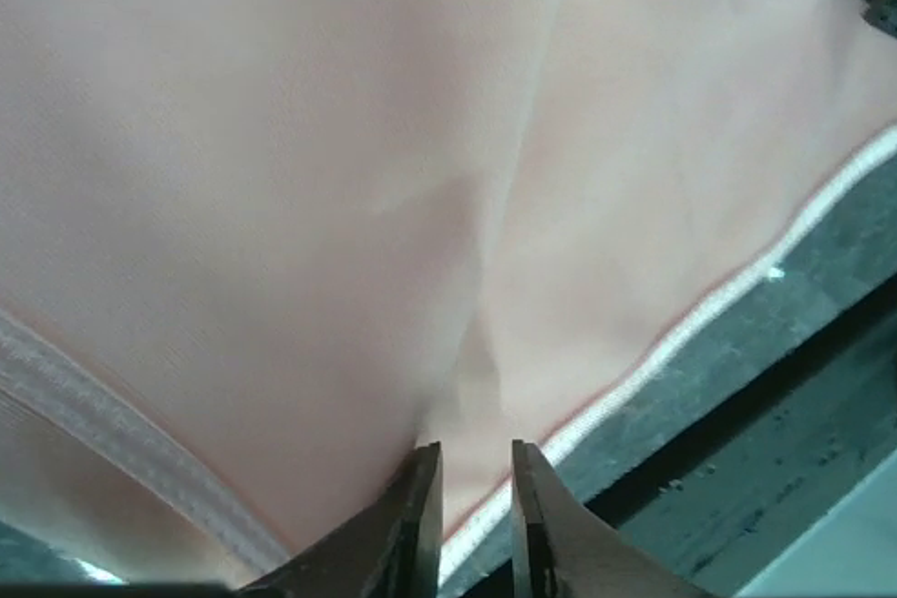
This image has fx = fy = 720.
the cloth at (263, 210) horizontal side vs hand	left
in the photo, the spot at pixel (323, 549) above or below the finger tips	below
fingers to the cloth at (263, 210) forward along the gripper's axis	0.009 metres
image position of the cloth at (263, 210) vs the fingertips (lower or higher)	higher
